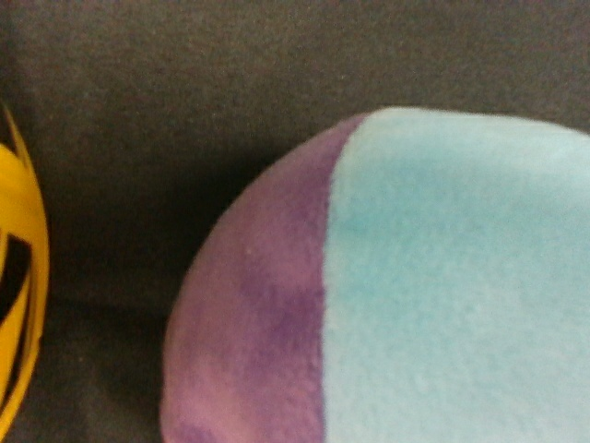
1. How far off is the spot at <218, 309> from whoever took this picture? Give it in m.
Somewhere near 0.093 m.
2. Locate a pastel ball and estimate the distance from the camera (m).
<415, 295>, 0.071 m
3. Give me the depth of the spot at <178, 127>. Give it in m.
0.169 m.
